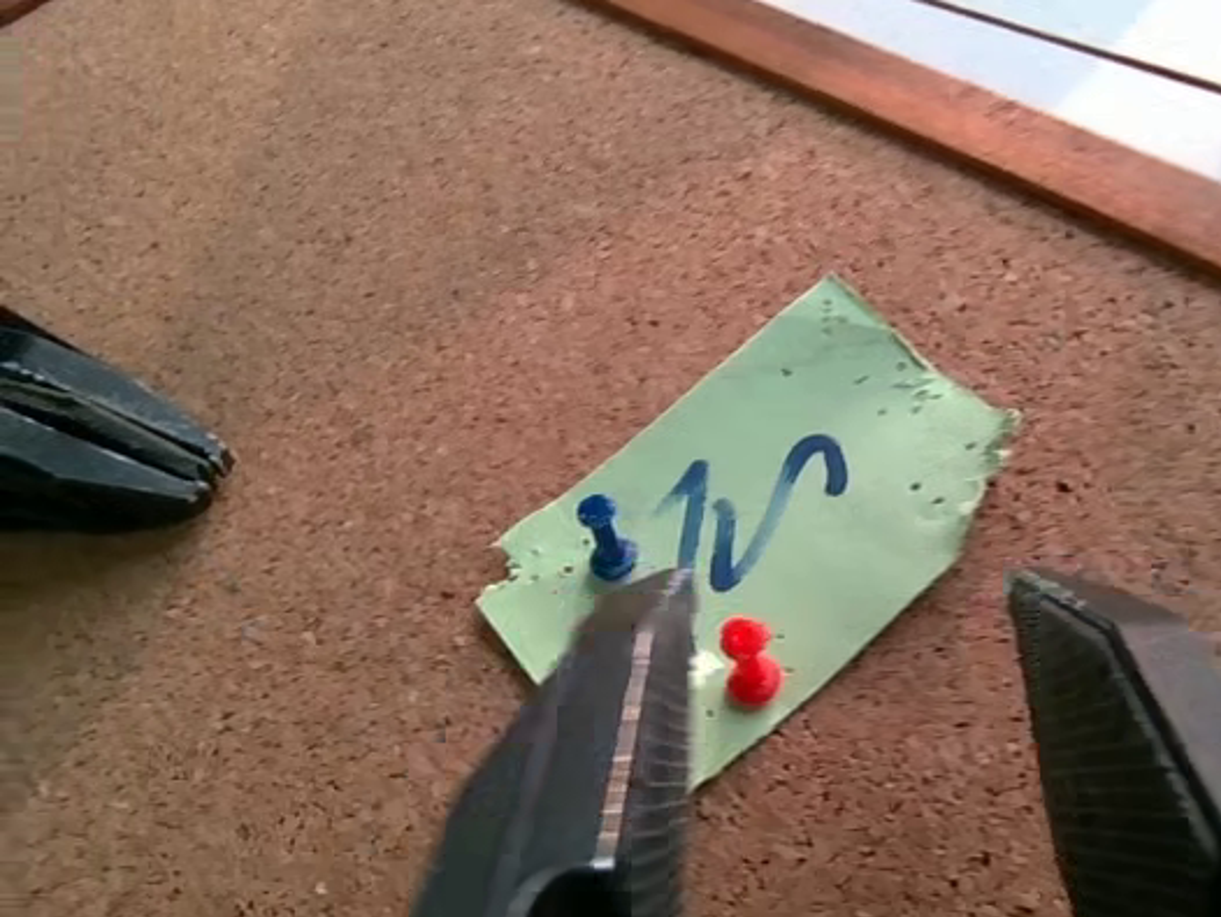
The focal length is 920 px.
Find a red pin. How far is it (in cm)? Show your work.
Position in the image: (755, 679)
Opposite edges: (747, 619), (757, 706)
Span in pixels = √((757 - 747)² + (706 - 619)²) = 88 px
Real span ≈ 1.2 cm
Depth = focal length · real span / span in pixels = 920 · 1.2 / 88 = 12.5 cm
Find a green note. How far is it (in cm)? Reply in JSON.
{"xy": [818, 474], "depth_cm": 14.0}
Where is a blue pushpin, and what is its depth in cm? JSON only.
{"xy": [611, 562], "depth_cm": 13.5}
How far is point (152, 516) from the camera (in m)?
0.150
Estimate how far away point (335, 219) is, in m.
0.188
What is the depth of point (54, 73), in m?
0.231
